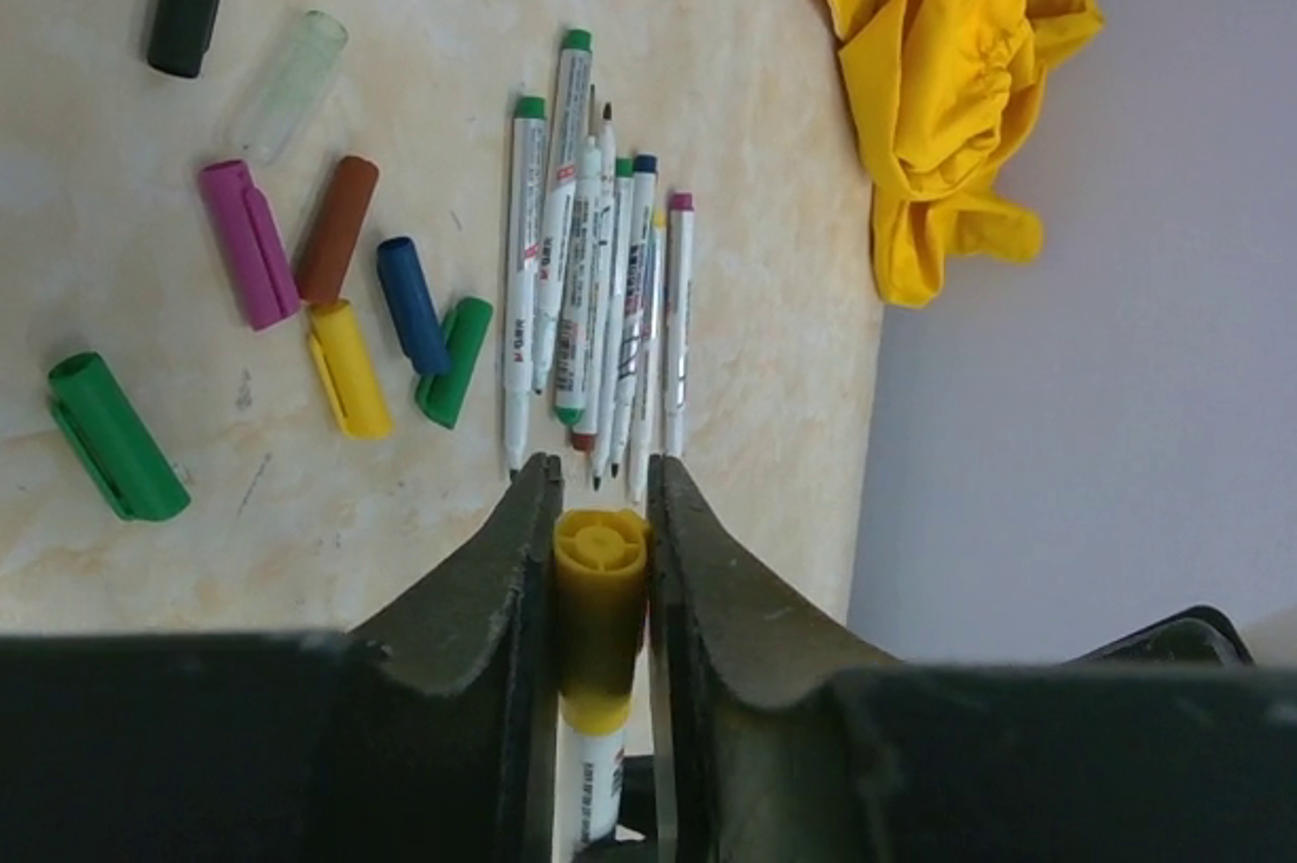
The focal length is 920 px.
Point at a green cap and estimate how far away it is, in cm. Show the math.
Pixel: (94, 413)
Endpoints: (61, 362), (161, 519)
Size in pixels = sqrt((161 - 61)^2 + (519 - 362)^2) = 186 px
Actual size ≈ 4.1 cm
Depth = focal length * actual size / size in pixels = 920 * 4.1 / 186 = 20.3 cm
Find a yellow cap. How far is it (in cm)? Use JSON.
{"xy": [599, 536], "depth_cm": 11.7}
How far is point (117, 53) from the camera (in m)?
0.194
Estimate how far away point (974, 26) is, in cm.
56.5
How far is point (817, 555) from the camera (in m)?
0.673
